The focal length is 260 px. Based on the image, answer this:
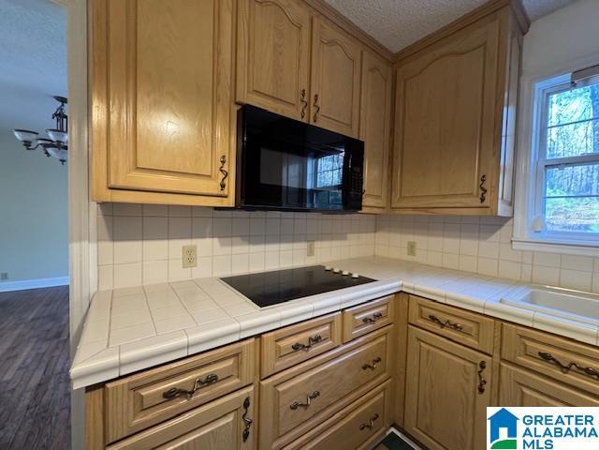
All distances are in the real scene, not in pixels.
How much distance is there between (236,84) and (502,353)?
5.11ft

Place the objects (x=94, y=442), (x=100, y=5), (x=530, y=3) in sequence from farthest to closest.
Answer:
(x=530, y=3) → (x=100, y=5) → (x=94, y=442)

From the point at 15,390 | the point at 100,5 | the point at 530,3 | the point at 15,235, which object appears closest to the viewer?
the point at 100,5

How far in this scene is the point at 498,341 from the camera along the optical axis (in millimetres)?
1095

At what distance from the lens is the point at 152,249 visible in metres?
1.20

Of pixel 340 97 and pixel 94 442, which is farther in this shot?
pixel 340 97

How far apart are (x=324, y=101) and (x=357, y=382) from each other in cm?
140

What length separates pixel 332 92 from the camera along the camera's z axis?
55.2 inches

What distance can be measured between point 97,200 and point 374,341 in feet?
4.33

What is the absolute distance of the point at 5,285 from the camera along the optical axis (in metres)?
3.91

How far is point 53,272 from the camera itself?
433 cm

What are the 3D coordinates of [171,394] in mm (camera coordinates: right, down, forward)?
(-350, 463, 717)

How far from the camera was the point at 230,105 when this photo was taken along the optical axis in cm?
107

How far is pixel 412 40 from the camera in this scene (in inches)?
63.0

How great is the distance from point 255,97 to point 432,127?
3.55ft

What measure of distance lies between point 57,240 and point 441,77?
5749 millimetres

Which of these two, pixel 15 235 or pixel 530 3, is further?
pixel 15 235

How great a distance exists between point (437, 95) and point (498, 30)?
0.36 metres

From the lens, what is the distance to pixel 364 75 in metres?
1.56

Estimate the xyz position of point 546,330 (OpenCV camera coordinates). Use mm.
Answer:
(917, 391, 972)

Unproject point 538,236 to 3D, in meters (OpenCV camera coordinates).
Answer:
(1.32, 0.06, 1.45)

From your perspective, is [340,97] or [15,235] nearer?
[340,97]

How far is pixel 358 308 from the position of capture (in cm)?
121
